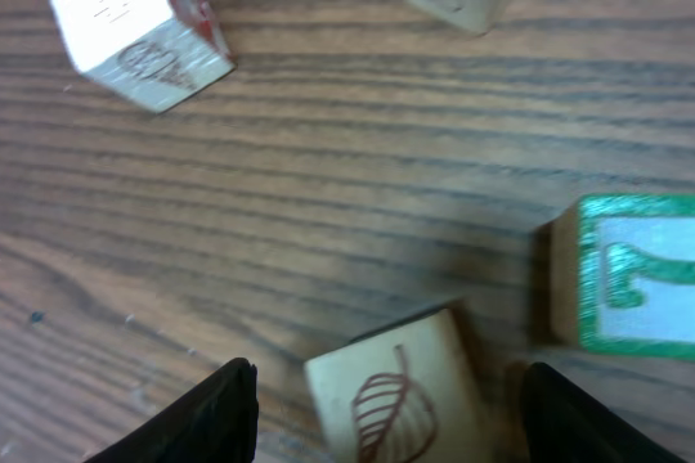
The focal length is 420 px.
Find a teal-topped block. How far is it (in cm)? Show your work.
Location: (655, 269)
Opposite edges: (657, 196), (657, 355)
Size in pixels = 355 - 196 = 159 px
Physical size ≈ 2.8 cm
Distance from the camera = focal length × physical size / size in pixels = 420 × 2.8 / 159 = 7.4 cm
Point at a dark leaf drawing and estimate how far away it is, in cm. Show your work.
Location: (393, 407)
Opposite edges: (353, 409), (430, 400)
Size in pixels = √((430 - 353)² + (409 - 400)²) = 78 px
Physical size ≈ 1.5 cm
Distance from the camera = focal length × physical size / size in pixels = 420 × 1.5 / 78 = 8.1 cm
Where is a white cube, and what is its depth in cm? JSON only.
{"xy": [147, 46], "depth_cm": 11.1}
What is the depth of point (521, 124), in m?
0.113
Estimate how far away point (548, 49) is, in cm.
11.4
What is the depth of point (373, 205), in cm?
11.8
